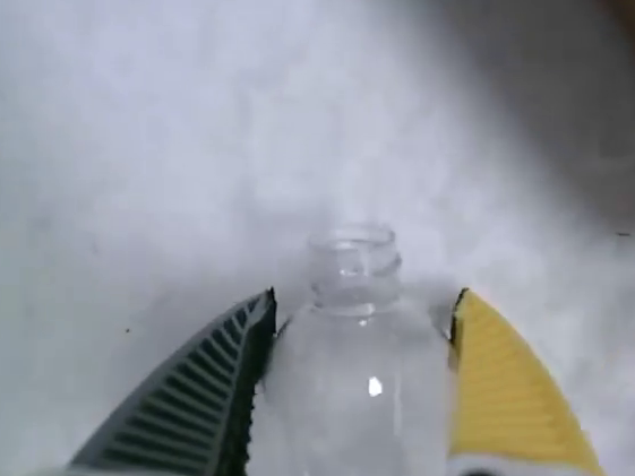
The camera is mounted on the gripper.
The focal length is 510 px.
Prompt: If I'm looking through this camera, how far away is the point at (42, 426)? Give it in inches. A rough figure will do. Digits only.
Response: 6

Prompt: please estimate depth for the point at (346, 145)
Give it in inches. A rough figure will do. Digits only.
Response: 5

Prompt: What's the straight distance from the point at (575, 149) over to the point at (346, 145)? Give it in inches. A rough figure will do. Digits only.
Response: 2

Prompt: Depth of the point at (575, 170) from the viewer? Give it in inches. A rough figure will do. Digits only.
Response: 5

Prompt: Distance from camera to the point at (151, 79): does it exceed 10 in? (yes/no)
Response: No

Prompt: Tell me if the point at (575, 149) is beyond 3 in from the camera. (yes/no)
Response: Yes

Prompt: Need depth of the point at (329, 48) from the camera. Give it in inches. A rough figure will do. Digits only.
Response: 5

